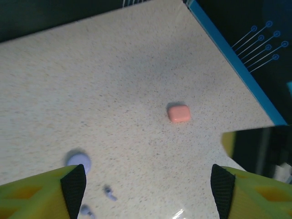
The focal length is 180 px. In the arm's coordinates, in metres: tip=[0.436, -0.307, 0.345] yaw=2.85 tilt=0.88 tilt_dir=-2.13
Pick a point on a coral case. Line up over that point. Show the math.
Coral case: pixel (178, 113)
Spot straight below the gripper: (103, 175)
Gap right in the image ≈ 0.174 m
Gap up in the image ≈ 0.153 m
Image right, in the arm's axes = (cos(yaw), sin(yaw)) = (cos(2.85), sin(2.85)) = (-0.958, 0.287)
Image up, in the arm's axes = (-sin(yaw), cos(yaw)) = (-0.287, -0.958)
Move = gap right * image right + gap up * image up = 0.174 * (-0.958, 0.287) + 0.153 * (-0.287, -0.958) = (-0.211, -0.097) m
Goal = tip + move = (0.436, -0.307) + (-0.211, -0.097) = (0.225, -0.404) m
Distance to move = sqrt((-0.211)^2 + (-0.097)^2) = 0.232 m
Lined up already (within 0.02 m)? 0.232 >= 0.02, so no
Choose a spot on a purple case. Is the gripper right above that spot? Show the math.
Purple case: pixel (78, 160)
Spot straight below the gripper: (103, 175)
Gap right in the image ≈ -0.053 m
Gap up in the image ≈ 0.028 m
Image right, in the arm's axes = (cos(yaw), sin(yaw)) = (cos(2.85), sin(2.85)) = (-0.958, 0.287)
Image up, in the arm's axes = (-sin(yaw), cos(yaw)) = (-0.287, -0.958)
Move = gap right * image right + gap up * image up = -0.053 * (-0.958, 0.287) + 0.028 * (-0.287, -0.958) = (0.043, -0.042) m
Goal = tip + move = (0.436, -0.307) + (0.043, -0.042) = (0.479, -0.349) m
Distance to move = sqrt(0.043^2 + (-0.042)^2) = 0.060 m
Lined up (within 0.02 m)? 0.060 >= 0.02, so no
